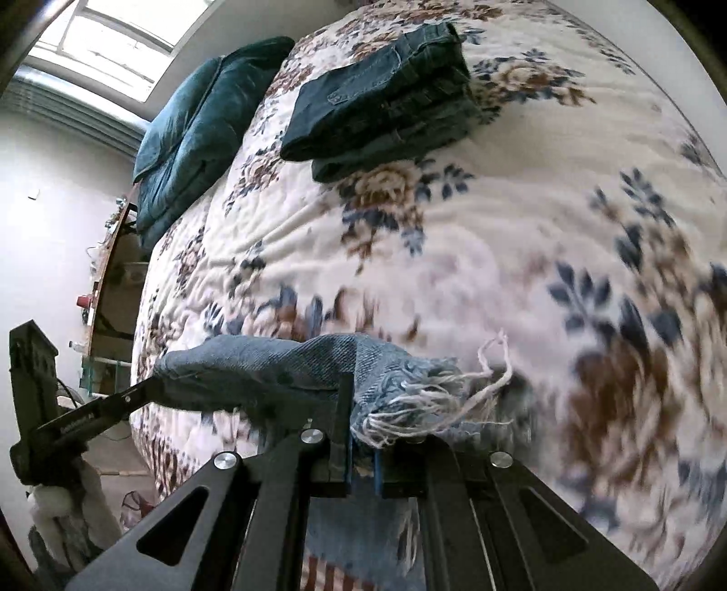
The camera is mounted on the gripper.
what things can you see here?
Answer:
frayed denim, folded dark clothes, teal cushion, floral bedding, black gripper
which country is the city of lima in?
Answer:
lima is in peru.
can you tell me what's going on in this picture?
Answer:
a black gripper is at a piece of frayed denim on a floral bed, with folded dark clothes and a teal cushion further back.
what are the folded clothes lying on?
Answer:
they're on a cream bedspread with a brown and blue floral print.
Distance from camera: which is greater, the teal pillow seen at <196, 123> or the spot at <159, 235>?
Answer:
The spot at <159, 235>.
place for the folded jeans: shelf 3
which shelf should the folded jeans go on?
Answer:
the folded jeans should go on shelf 3.
